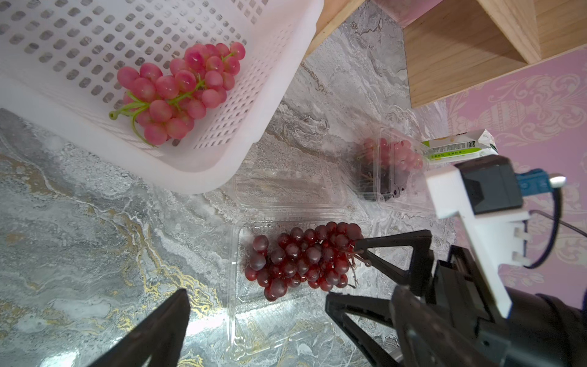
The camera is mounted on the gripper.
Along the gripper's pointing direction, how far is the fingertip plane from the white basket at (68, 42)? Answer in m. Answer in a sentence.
For the fingertips to be even with the white basket at (68, 42), the arm must advance 0.154 meters.
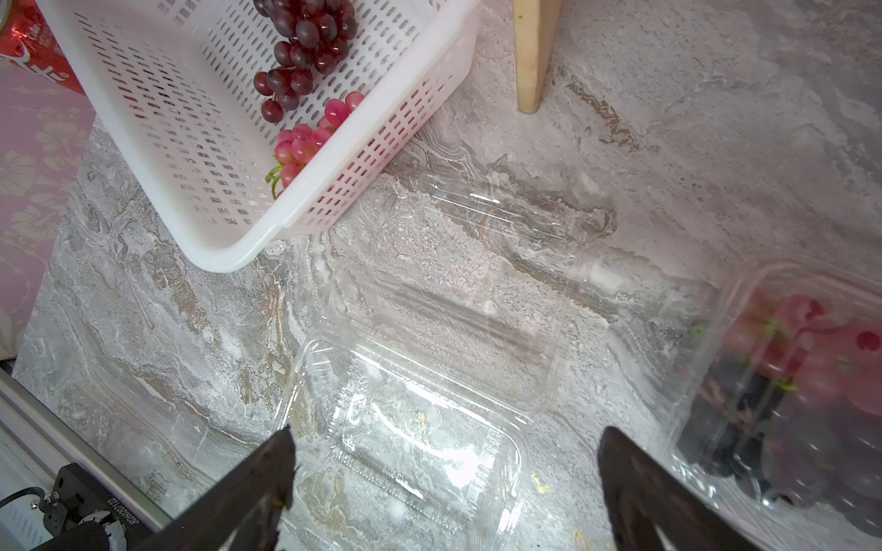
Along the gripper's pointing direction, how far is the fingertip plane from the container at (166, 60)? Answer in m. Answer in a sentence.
For the fingertips to be even with the container at (166, 60), the arm must advance 0.296 meters.
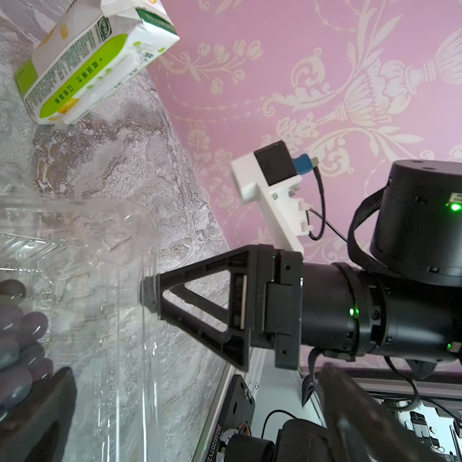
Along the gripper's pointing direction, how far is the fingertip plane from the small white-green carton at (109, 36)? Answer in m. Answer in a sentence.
For the fingertips to be even with the small white-green carton at (109, 36), the arm must advance 0.144 meters.
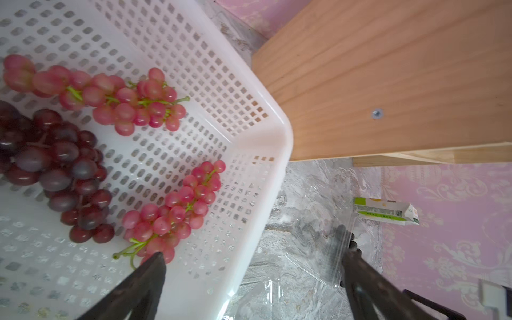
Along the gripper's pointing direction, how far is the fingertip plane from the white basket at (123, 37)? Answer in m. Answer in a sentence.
For the fingertips to be even with the white basket at (123, 37), the arm must advance 0.197 meters.
